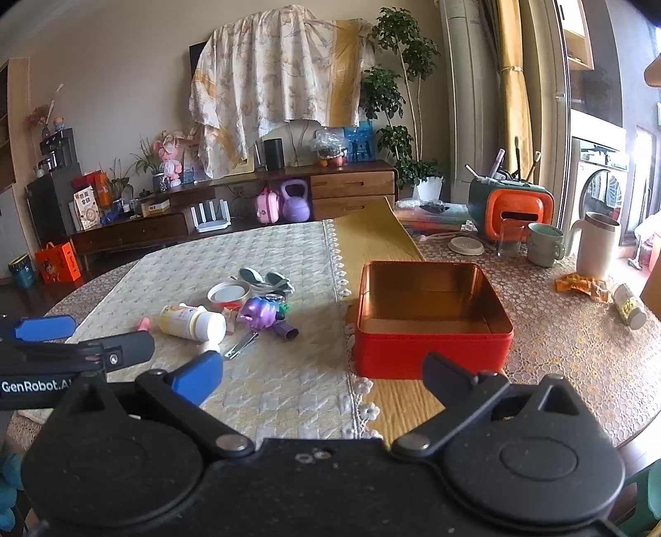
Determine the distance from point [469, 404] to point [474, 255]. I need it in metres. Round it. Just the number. 0.62
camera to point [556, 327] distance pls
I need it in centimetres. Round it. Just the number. 38
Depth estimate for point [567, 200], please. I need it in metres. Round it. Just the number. 1.37
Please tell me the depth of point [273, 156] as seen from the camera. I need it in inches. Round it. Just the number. 76
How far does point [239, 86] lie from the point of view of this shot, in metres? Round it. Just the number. 1.65
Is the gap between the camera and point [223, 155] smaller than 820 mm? No.
